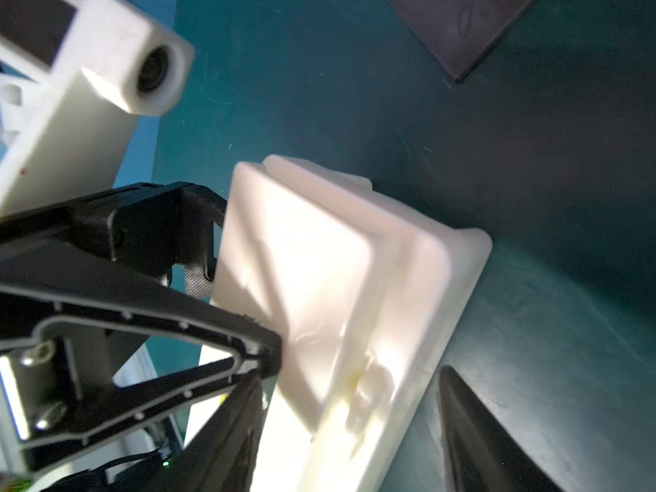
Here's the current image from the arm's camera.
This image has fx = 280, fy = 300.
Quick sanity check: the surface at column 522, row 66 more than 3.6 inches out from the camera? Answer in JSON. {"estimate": true}
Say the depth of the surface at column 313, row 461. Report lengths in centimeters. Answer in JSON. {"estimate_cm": 11.0}
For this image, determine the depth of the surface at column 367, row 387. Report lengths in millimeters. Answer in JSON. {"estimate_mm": 101}
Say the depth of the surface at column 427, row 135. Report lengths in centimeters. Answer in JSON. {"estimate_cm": 14.6}
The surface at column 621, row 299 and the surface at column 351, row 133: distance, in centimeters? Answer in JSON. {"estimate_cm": 15.4}
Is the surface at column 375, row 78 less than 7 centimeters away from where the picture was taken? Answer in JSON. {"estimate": false}
